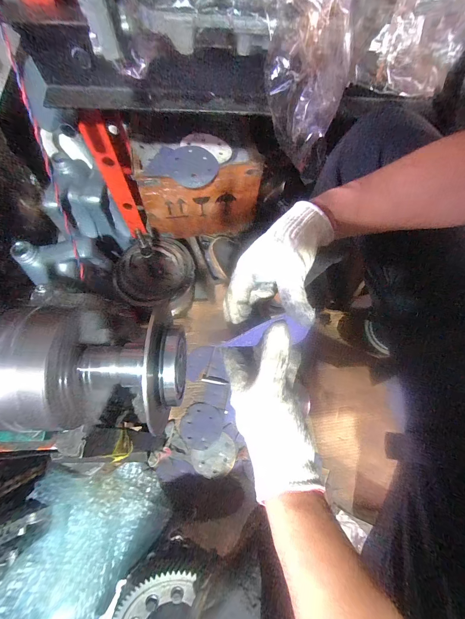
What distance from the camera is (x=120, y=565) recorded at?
59.8 centimetres

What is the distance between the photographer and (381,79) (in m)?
0.31

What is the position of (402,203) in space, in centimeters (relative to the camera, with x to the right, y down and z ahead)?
(18.6, -11.6, 29.5)

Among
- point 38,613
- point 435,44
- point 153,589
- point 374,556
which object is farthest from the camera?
point 38,613

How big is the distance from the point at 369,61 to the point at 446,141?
0.405 feet

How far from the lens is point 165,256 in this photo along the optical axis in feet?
2.41

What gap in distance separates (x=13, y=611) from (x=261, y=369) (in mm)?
800

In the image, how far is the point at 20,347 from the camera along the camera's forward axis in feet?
0.85

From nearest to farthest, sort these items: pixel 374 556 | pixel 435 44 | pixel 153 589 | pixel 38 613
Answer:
pixel 374 556 → pixel 435 44 → pixel 153 589 → pixel 38 613

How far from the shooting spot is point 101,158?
1.836ft

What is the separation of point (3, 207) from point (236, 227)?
0.58 meters

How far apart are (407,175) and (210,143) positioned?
48.9 cm

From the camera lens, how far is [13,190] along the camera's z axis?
65.1 cm

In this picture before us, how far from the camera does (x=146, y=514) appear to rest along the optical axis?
0.66 m

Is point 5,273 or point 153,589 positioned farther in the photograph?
point 5,273

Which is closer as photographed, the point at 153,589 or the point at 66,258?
the point at 153,589

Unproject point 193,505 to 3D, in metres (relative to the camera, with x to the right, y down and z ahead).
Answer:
(-0.102, 0.517, 0.710)

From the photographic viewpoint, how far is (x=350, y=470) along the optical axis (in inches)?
29.27

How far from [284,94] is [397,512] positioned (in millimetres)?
494

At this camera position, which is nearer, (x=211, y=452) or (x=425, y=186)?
(x=425, y=186)

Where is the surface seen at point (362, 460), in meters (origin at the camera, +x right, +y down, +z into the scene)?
(0.361, 0.420, 0.748)

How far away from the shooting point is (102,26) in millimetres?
267
